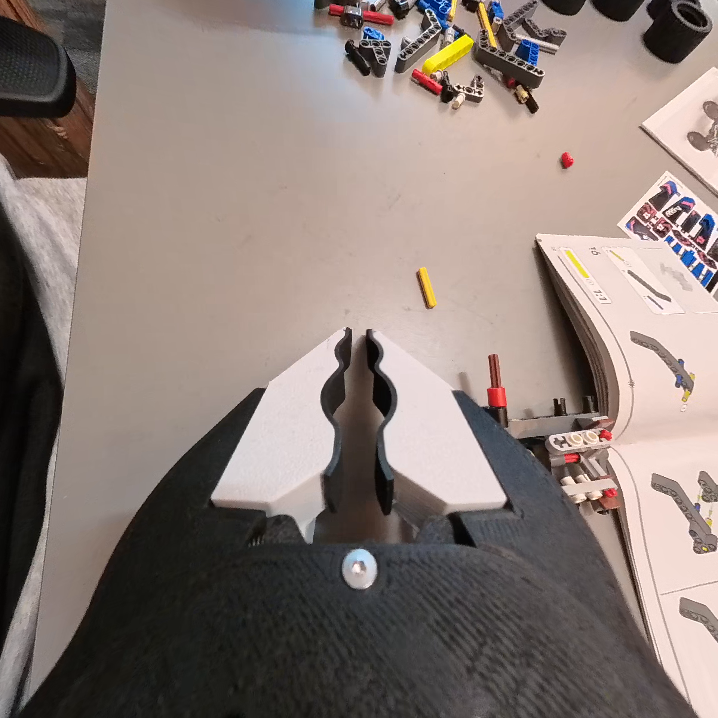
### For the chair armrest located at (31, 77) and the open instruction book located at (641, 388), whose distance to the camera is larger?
chair armrest

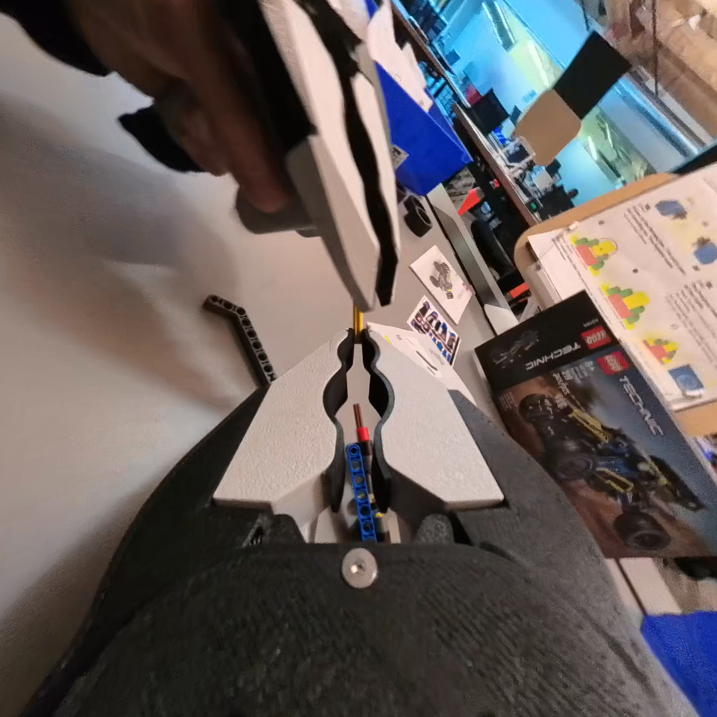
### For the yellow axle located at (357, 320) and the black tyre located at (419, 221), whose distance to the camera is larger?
black tyre

